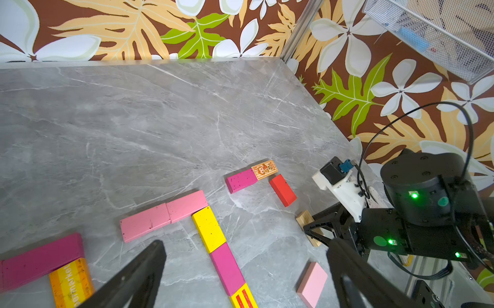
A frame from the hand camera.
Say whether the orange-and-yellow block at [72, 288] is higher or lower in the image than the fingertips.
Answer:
lower
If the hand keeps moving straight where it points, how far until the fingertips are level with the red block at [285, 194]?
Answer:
22.5 cm
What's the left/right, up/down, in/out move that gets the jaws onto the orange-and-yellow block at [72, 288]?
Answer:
19.3 cm left, 12.5 cm down, 4.5 cm forward
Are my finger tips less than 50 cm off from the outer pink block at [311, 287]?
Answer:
yep
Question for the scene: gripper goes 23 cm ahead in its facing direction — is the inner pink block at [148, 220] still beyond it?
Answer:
nope
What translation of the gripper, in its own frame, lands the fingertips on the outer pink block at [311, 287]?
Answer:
11.1 cm right, 23.5 cm down, 10.2 cm forward
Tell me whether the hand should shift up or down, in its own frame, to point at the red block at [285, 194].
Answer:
down
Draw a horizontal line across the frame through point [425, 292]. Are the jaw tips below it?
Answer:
nope
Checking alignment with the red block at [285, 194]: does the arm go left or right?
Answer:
right
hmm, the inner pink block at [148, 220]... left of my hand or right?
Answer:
left
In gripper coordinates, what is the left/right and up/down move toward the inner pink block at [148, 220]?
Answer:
14.0 cm left, 10.7 cm down
